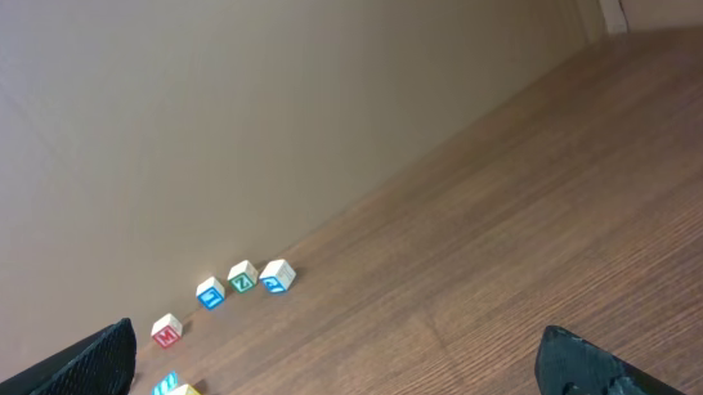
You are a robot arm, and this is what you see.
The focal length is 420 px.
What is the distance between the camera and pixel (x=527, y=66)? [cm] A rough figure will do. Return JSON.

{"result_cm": 66}

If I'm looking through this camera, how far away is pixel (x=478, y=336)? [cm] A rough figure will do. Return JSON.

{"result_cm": 32}

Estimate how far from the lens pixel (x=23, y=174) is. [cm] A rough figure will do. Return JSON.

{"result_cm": 54}

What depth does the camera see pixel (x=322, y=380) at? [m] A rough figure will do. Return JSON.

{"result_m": 0.37}

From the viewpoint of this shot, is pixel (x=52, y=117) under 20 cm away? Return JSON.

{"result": false}

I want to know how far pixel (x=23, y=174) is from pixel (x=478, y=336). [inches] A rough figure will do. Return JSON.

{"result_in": 23}

